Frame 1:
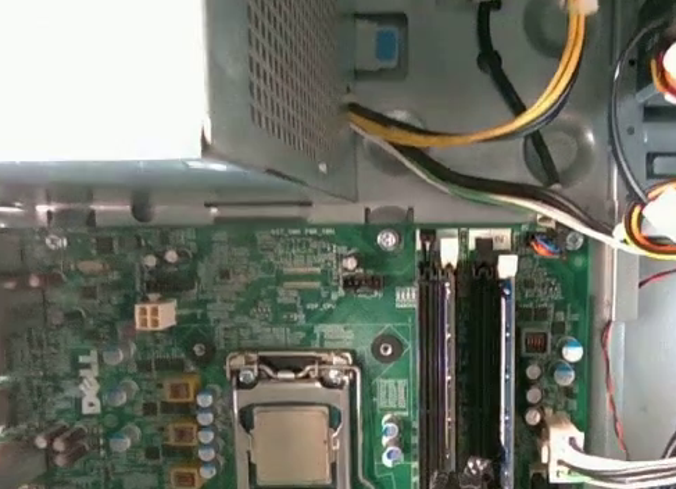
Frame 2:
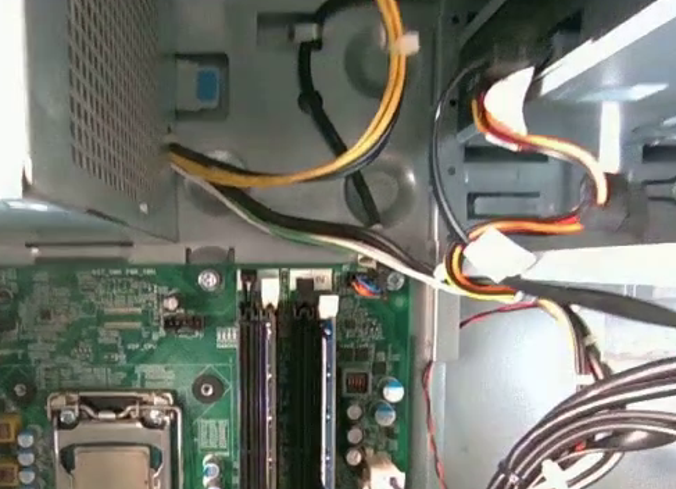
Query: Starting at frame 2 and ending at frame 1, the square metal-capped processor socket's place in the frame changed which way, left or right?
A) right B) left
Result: A)
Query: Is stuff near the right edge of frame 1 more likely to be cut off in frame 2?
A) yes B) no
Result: B)
